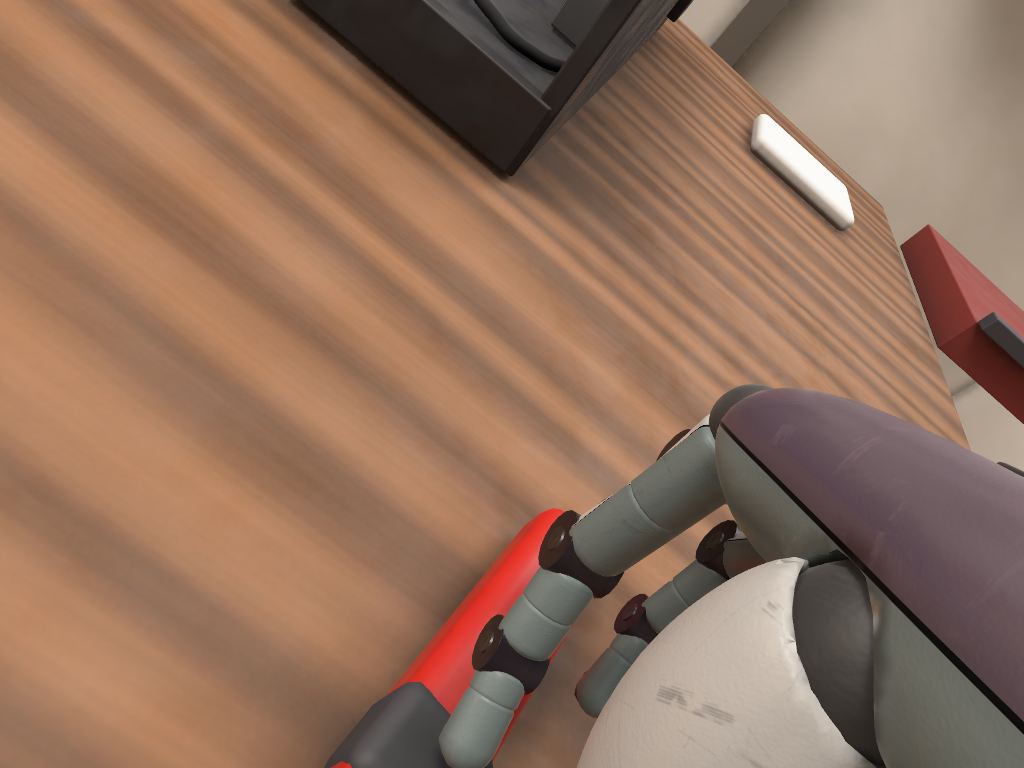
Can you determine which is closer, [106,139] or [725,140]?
[106,139]

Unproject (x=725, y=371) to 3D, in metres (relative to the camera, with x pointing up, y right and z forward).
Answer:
(0.008, 0.142, 0.451)

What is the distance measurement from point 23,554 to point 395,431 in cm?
12.1

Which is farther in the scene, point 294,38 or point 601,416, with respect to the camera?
point 294,38

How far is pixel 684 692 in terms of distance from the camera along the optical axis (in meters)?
0.080

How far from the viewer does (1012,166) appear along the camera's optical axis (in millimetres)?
1672

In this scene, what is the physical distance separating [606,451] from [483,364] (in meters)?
0.073

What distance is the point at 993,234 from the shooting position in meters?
1.766

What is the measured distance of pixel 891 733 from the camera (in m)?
0.064

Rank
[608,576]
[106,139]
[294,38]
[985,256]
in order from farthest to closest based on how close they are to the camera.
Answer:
[985,256], [294,38], [106,139], [608,576]

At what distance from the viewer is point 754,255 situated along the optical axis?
2.068 ft

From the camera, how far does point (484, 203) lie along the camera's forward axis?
15.74 inches

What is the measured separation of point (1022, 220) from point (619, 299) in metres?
1.830

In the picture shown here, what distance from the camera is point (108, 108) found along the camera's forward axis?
10.71 inches

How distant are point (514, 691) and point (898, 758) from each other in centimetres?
11.0

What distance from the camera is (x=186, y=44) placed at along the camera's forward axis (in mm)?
326

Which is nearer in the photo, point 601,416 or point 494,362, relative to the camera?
point 494,362

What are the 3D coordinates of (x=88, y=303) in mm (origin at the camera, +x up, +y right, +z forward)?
(26, -135, 217)

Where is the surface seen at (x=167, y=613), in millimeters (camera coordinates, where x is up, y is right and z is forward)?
(-60, -90, 178)

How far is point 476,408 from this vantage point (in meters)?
0.292

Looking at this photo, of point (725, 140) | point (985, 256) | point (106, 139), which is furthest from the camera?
point (985, 256)

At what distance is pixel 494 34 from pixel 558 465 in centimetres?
38.6

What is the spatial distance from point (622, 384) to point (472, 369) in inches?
3.98
